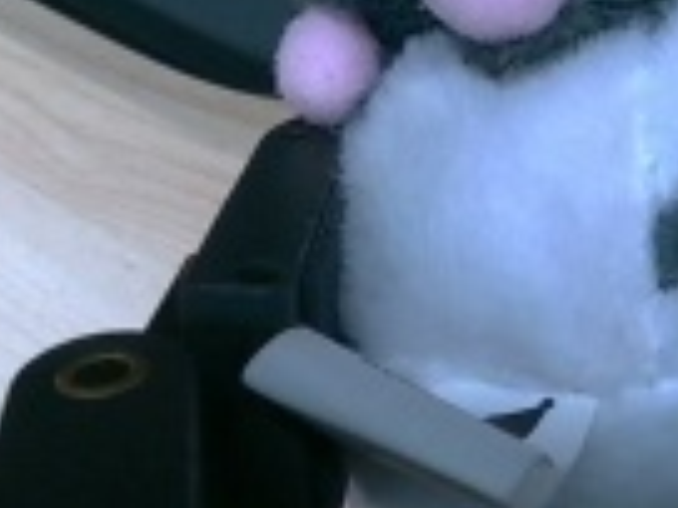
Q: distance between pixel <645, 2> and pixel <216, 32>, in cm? approx 23.0 centimeters
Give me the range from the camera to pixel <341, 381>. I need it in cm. Around 7.2 centimeters.
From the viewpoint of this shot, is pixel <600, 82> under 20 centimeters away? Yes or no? yes
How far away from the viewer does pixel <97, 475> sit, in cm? 6.5 centimeters or so.
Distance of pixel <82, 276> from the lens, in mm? It's about 299 millimeters away.
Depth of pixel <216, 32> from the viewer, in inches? Around 11.3 inches.
